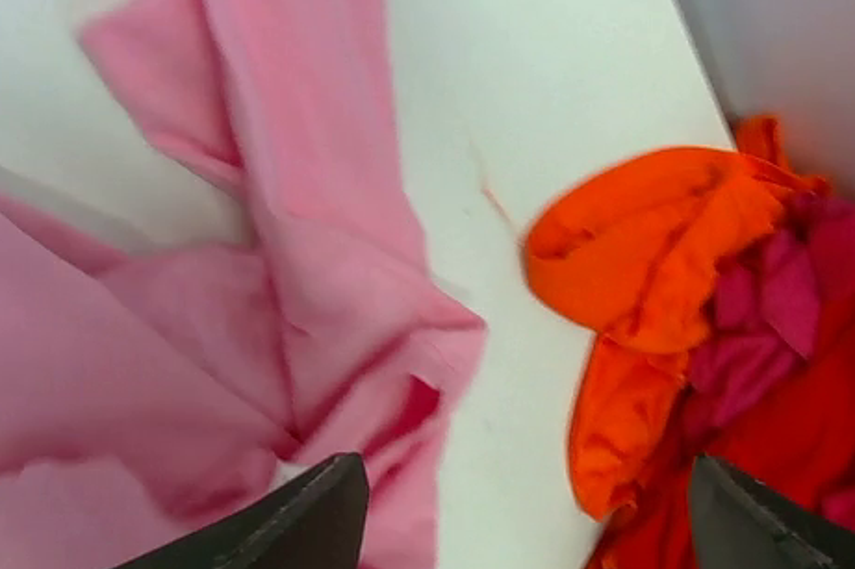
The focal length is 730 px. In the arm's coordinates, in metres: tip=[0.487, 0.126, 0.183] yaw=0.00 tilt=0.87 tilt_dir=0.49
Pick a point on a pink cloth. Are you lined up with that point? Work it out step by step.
Pink cloth: pixel (123, 395)
Where the gripper would land if lowered straight down: (184, 272)
Error right in the image ≈ -0.030 m
Error up in the image ≈ -0.037 m
Image right, in the arm's axes = (cos(yaw), sin(yaw)) = (cos(0.00), sin(0.00)) = (1.000, 0.000)
Image up, in the arm's axes = (-sin(yaw), cos(yaw)) = (0.000, 1.000)
Move = error right × image right + error up × image up = -0.030 × (1.000, 0.000) + (-0.037) × (0.000, 1.000) = (-0.030, -0.037) m
Goal = tip + move = (0.487, 0.126) + (-0.030, -0.037) = (0.457, 0.089) m
Length of the move = √((-0.030)² + (-0.037)²) = 0.048 m
Lined up (within 0.02 m)? 0.048 ≥ 0.02, so no
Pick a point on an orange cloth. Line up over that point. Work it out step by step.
Orange cloth: pixel (625, 254)
Where the gripper would land if lowered straight down: (184, 272)
Error right in the image ≈ 0.237 m
Error up in the image ≈ -0.053 m, ignoring height (the point only appears above the landing spot because of the viewpoint)
Image right, in the arm's axes = (cos(yaw), sin(yaw)) = (cos(0.00), sin(0.00)) = (1.000, 0.000)
Image up, in the arm's axes = (-sin(yaw), cos(yaw)) = (0.000, 1.000)
Move = error right × image right + error up × image up = 0.237 × (1.000, 0.000) + (-0.053) × (0.000, 1.000) = (0.237, -0.053) m
Goal = tip + move = (0.487, 0.126) + (0.237, -0.053) = (0.724, 0.073) m
Length of the move = √(0.237² + (-0.053)²) = 0.243 m
Lined up before the move (within 0.02 m)? 0.243 ≥ 0.02, so no
